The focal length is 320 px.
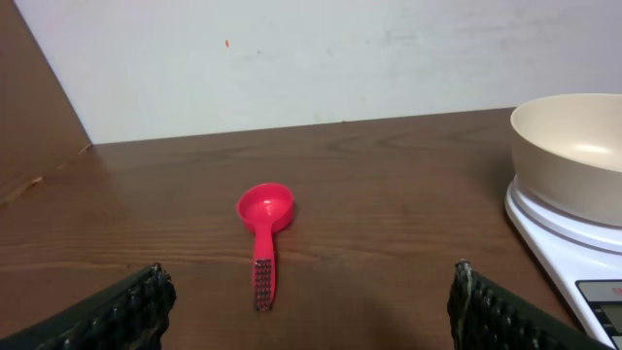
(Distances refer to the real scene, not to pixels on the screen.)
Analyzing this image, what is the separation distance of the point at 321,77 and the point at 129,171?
37.2 cm

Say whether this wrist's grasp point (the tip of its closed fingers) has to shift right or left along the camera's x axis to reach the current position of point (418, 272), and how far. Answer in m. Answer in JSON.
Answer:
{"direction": "right", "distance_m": 0.097}

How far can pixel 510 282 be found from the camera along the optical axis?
268 mm

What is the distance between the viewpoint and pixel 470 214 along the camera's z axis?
0.347 metres

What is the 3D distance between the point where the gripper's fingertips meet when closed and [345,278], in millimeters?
211

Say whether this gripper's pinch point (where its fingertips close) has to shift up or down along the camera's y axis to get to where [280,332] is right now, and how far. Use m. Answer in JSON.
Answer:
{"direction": "down", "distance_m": 0.094}

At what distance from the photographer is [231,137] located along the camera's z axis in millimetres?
607

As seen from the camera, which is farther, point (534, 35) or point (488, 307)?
point (534, 35)

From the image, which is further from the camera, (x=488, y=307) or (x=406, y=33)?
(x=406, y=33)

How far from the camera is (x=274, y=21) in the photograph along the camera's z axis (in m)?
0.523

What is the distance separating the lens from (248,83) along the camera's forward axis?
1.895ft

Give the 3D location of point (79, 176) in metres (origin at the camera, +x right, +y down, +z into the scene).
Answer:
(-0.414, 0.002, 0.551)

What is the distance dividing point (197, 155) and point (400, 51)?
0.398m

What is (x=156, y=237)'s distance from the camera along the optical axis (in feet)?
1.247

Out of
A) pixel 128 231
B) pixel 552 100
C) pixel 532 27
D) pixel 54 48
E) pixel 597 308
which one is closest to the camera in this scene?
pixel 597 308

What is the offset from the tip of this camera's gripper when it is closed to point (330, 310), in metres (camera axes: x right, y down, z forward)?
(0.015, 0.081, 0.173)

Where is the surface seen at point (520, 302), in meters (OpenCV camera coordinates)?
(0.048, 0.030, 0.073)

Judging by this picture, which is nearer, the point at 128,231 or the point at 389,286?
the point at 389,286

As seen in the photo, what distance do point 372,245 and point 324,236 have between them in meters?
0.054

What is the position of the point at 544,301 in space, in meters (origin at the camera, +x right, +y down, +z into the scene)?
(0.184, 0.101, 0.249)

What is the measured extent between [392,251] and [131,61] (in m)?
0.559

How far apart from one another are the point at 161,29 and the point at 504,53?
1.927 ft

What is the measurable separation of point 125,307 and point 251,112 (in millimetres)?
555

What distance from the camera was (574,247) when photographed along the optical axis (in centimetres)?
26.0

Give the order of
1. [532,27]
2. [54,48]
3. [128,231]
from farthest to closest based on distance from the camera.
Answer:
1. [54,48]
2. [532,27]
3. [128,231]

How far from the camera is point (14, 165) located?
20.76 inches

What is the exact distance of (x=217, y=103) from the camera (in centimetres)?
60.2
